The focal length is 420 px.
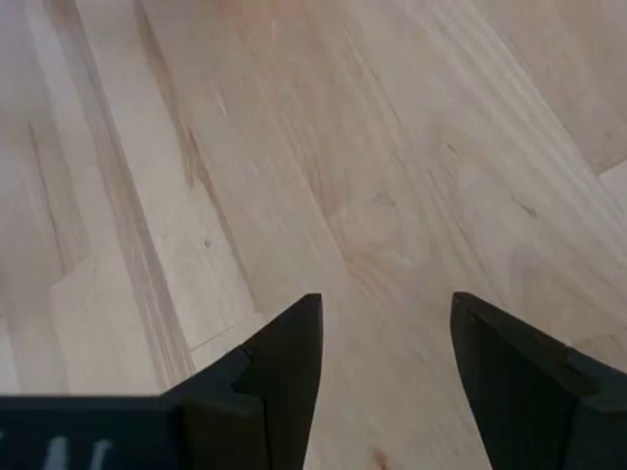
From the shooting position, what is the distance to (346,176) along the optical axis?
0.17 meters

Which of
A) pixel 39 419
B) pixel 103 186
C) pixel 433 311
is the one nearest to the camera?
pixel 39 419

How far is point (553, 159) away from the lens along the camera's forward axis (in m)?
0.14

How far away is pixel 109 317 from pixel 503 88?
0.22 metres

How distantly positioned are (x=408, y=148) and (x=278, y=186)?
0.06 metres

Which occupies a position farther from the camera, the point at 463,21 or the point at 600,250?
the point at 463,21

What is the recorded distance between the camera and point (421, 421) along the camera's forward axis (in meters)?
0.15

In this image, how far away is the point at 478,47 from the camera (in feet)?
0.49

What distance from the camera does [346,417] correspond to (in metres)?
0.16

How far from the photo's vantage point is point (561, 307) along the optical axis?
0.426 ft

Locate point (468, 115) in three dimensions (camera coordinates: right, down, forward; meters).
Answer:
(0.057, -0.044, 0.150)

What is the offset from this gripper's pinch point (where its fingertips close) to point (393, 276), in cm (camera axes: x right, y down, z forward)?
(1.2, -0.3, 5.1)

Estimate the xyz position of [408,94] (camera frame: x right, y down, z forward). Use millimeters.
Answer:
(37, -55, 163)

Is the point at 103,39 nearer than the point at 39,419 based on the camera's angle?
No

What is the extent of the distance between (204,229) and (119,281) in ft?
0.21

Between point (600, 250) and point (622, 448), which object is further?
point (600, 250)

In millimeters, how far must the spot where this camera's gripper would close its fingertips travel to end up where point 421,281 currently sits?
51

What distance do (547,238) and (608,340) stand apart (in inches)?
1.41

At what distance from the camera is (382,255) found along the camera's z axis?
0.532 feet

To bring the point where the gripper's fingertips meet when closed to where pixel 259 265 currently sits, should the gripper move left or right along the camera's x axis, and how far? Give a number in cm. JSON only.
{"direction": "left", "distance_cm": 4.2}

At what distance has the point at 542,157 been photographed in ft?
0.45

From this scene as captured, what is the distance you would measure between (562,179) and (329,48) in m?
0.11

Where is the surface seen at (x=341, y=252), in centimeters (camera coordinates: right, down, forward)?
(1.2, 0.7, 17.1)

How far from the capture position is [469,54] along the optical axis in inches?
5.99

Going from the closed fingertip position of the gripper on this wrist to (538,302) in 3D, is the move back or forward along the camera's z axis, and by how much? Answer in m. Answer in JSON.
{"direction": "forward", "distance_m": 0.025}

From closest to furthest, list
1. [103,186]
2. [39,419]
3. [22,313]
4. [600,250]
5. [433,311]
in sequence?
[39,419] < [600,250] < [433,311] < [103,186] < [22,313]
